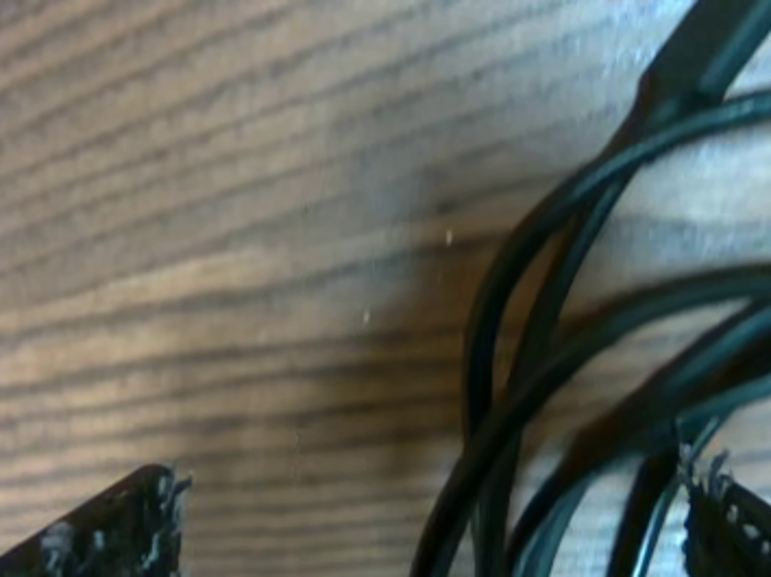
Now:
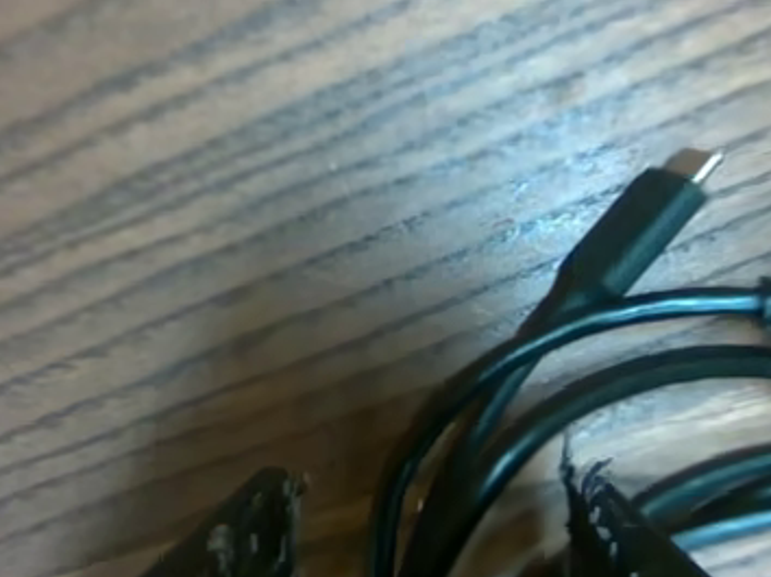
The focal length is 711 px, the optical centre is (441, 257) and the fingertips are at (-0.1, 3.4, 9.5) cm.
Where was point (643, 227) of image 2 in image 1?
[741, 15]
